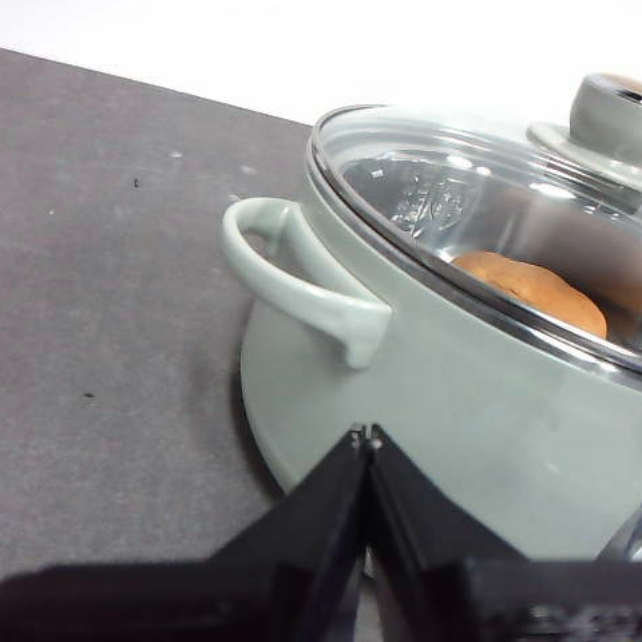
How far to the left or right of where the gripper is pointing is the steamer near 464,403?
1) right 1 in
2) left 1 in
1) right 1 in
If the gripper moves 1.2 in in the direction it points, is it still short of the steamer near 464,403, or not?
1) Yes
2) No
1) Yes
